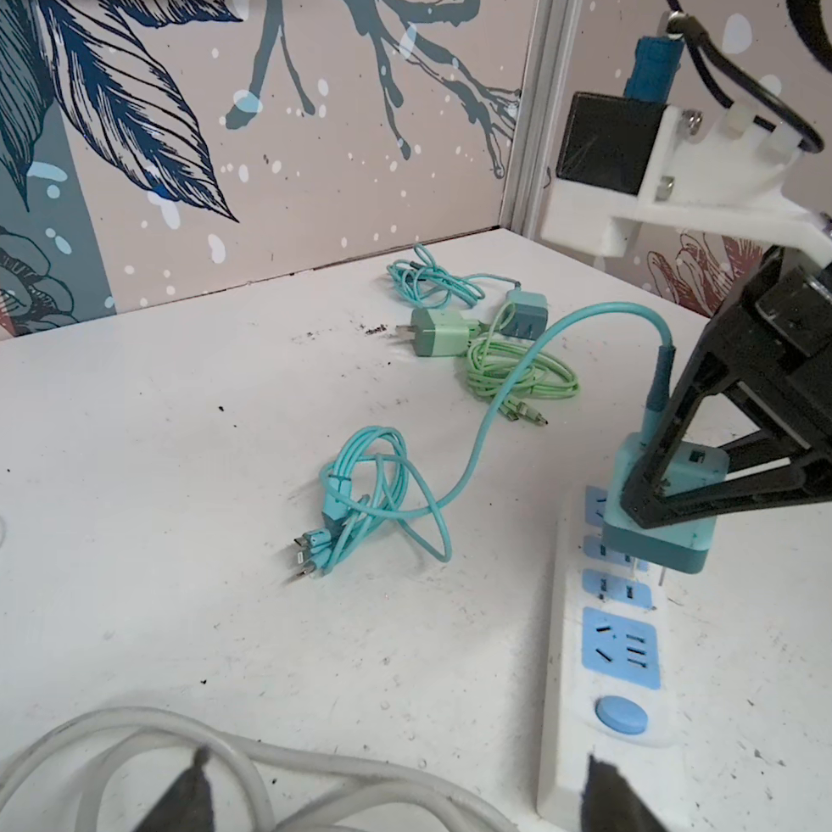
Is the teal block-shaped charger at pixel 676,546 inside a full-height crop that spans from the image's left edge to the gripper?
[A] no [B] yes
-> A
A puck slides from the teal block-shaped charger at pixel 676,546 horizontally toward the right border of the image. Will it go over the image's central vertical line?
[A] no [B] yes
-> A
